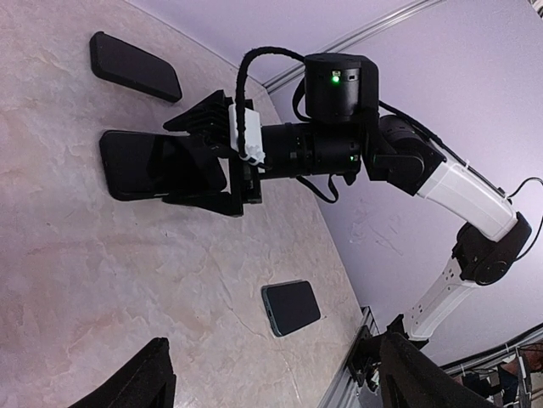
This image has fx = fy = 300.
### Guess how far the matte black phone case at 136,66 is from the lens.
Estimated at 33.3 cm.

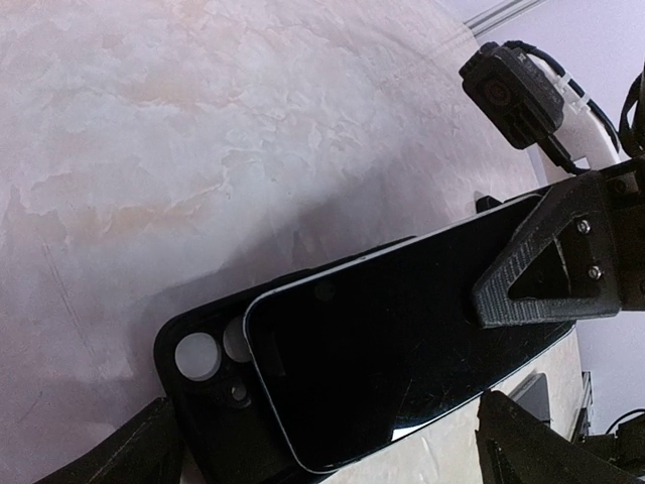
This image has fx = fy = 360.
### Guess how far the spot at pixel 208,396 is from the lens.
Estimated at 10.4 cm.

